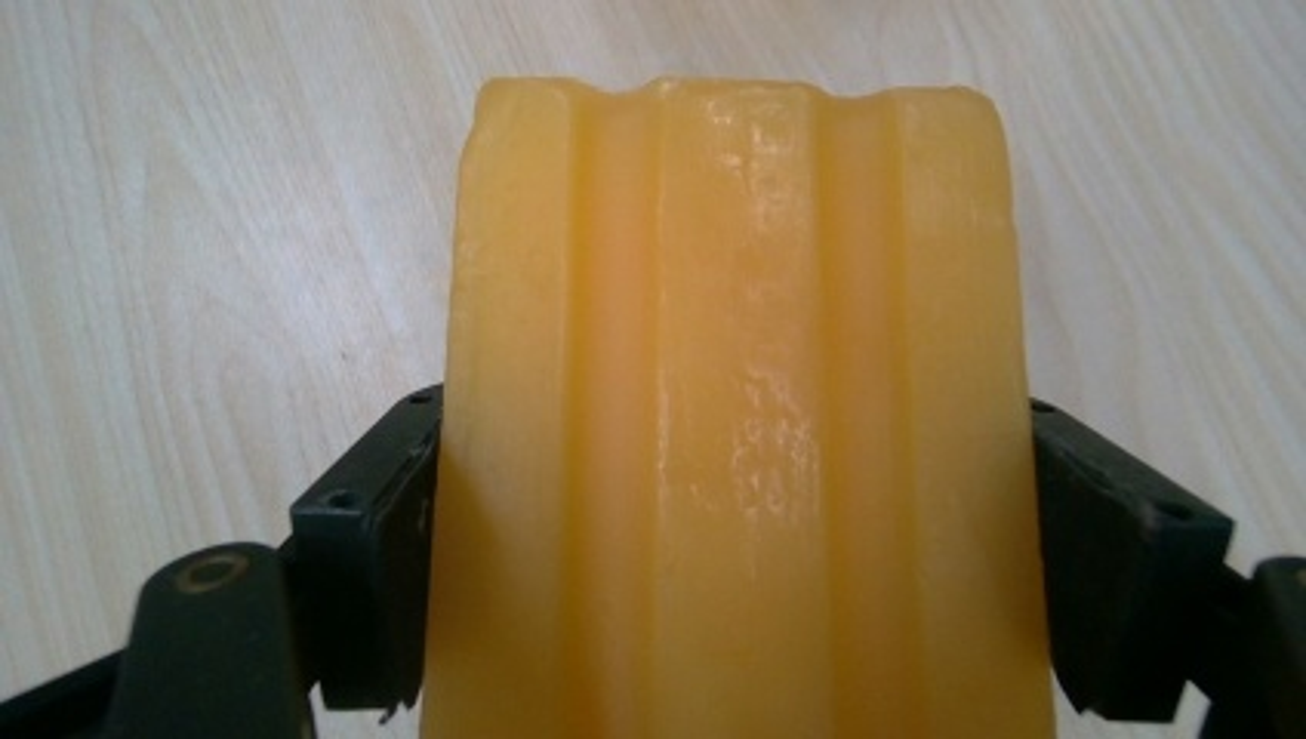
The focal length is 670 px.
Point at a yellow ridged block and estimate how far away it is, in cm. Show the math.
Position in the image: (737, 528)
Edges: (448, 409), (1027, 409)
Apparent size = 1027 - 448 = 579 px
Real size ≈ 6.8 cm
Depth = focal length * real size / apparent size = 670 * 6.8 / 579 = 7.9 cm
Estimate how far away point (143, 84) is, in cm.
16.0
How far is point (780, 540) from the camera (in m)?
0.07
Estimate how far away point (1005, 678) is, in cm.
7.3
